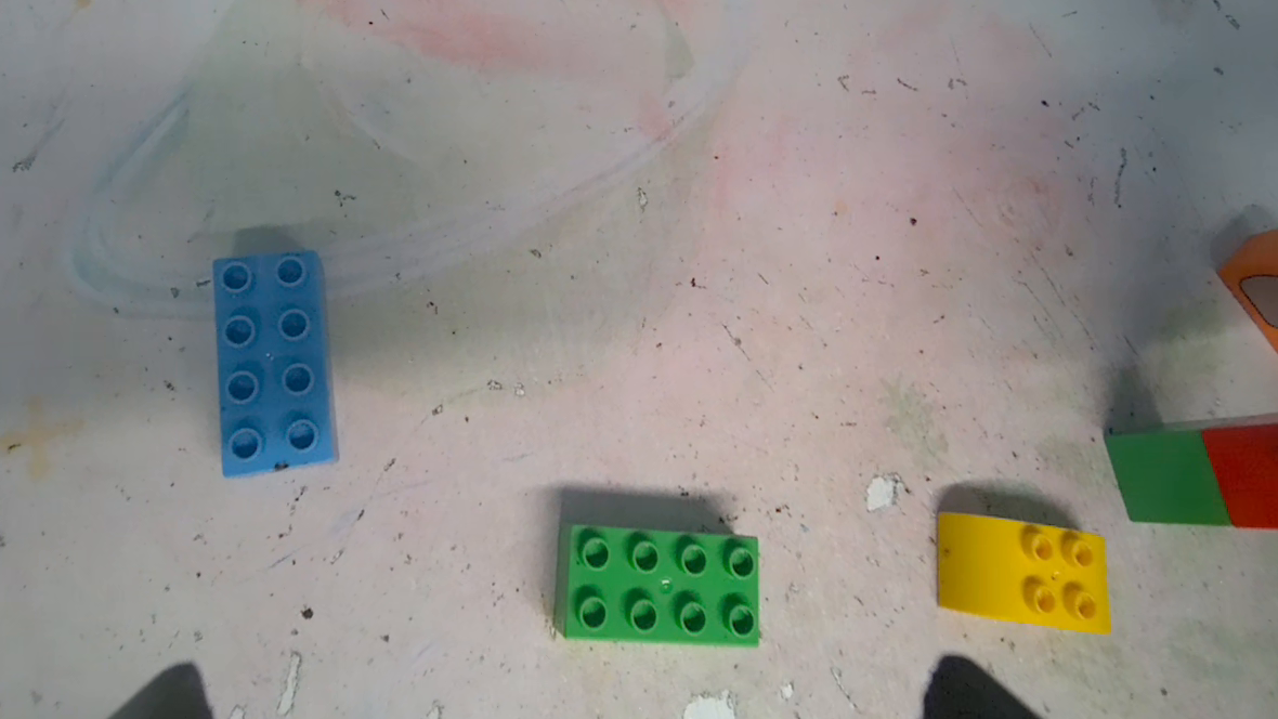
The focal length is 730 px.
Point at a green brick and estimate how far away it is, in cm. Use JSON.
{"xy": [672, 588], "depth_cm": 23.0}
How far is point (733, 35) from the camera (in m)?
0.311
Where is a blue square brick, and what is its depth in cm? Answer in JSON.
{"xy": [268, 290], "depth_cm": 23.0}
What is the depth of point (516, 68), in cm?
28.7
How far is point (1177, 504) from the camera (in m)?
0.271
